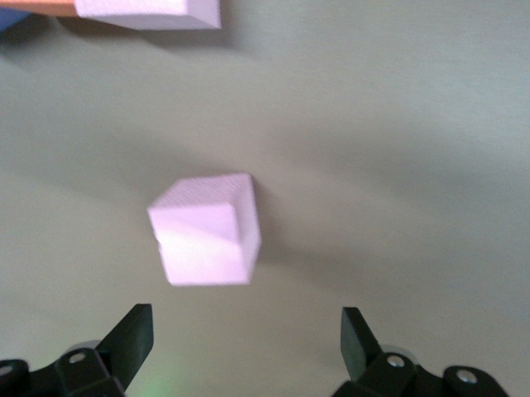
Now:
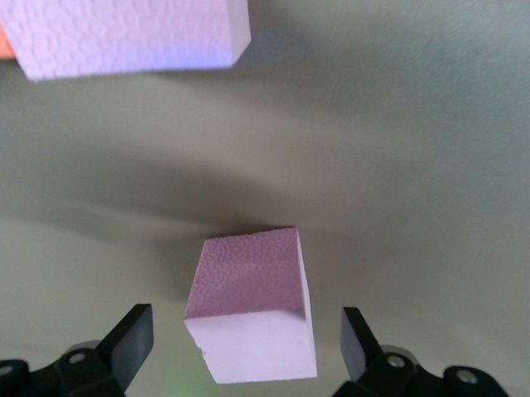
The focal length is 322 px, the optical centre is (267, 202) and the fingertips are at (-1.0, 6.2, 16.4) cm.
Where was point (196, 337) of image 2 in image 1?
[157, 231]
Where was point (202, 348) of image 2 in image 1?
[160, 241]
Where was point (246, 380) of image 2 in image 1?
[192, 282]
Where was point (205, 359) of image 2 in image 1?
[162, 255]
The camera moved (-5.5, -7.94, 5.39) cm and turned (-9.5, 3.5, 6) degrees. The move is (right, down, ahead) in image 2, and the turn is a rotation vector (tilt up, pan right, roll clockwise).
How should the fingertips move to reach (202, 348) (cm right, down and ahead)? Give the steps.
Same point in image 1: (160, 241)
Lens distortion: small
Without the rotation = (160, 241) rotated by (9.5, -3.5, -6) degrees = (141, 200)
Parallax in y = 200 − 348 = -148 px
Pixels from centre = 200 − 202 = -2 px
Depth = (focal length × move down − pixels from centre × move ahead) ÷ parallax = (322 × (-7.94) − (-2) × 5.39) ÷ (-148) = (-2556.68 − (-10.78)) ÷ (-148) = -2545.9 ÷ (-148) = 17.2 cm
Right of the camera = (x − centre x) × depth ÷ focal length = (202 − 267) × 17.2 ÷ 322 = -3.5 cm
Down from the camera = (y − centre y) × depth ÷ focal length = (348 − 202) × 17.2 ÷ 322 = 7.8 cm
Offset = (right, down, depth) − fingertips = (-3.5, 7.8, 17.2) − (-1.0, 6.2, 16.4) = (-2.5, 1.6, 0.8) cm
Is that point where the fingertips would close? maybe
